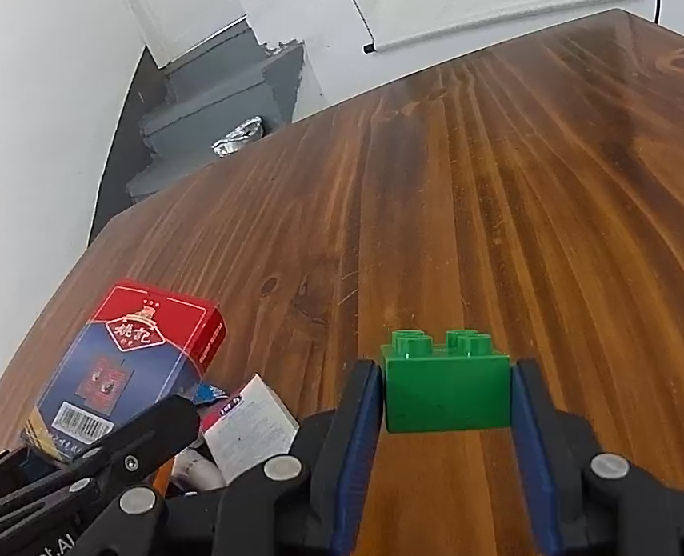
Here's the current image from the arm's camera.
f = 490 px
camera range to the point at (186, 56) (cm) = 189
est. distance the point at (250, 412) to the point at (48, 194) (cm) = 181
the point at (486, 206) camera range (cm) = 33
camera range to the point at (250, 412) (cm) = 25
